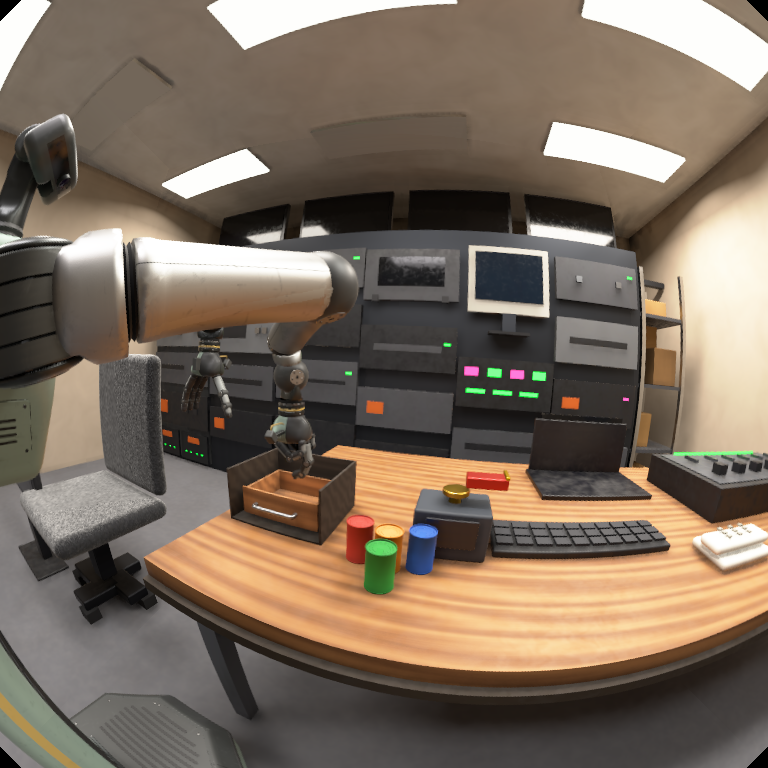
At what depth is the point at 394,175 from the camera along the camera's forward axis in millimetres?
2852

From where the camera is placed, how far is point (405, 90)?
1599mm

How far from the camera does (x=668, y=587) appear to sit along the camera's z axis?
404mm

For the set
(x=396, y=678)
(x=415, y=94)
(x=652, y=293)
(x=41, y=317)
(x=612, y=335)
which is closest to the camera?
(x=41, y=317)

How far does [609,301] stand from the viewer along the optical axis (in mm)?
1985

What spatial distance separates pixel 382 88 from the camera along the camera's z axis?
62.59 inches

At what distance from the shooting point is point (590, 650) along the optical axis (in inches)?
12.51

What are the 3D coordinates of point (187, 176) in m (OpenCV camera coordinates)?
(-2.147, -2.267, 2.492)

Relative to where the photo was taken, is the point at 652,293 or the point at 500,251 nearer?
the point at 500,251

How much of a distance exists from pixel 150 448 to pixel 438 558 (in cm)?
120.3

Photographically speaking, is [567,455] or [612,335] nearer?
[567,455]

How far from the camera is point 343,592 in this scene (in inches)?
20.77

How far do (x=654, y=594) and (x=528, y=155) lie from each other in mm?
3167

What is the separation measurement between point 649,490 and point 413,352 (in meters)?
1.806

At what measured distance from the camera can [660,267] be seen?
2501 millimetres

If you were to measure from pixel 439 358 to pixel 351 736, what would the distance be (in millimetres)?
2266

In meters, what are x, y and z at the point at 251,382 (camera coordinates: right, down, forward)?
(-1.199, -0.014, 2.715)

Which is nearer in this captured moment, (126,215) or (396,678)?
(396,678)

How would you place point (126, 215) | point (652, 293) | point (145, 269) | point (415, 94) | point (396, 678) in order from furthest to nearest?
point (652, 293), point (126, 215), point (415, 94), point (396, 678), point (145, 269)

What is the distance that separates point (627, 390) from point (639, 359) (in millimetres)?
360

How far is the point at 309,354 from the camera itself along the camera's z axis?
262.9 centimetres

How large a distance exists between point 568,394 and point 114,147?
15.263 ft

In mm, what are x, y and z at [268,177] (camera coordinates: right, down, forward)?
(-1272, -2274, 2838)
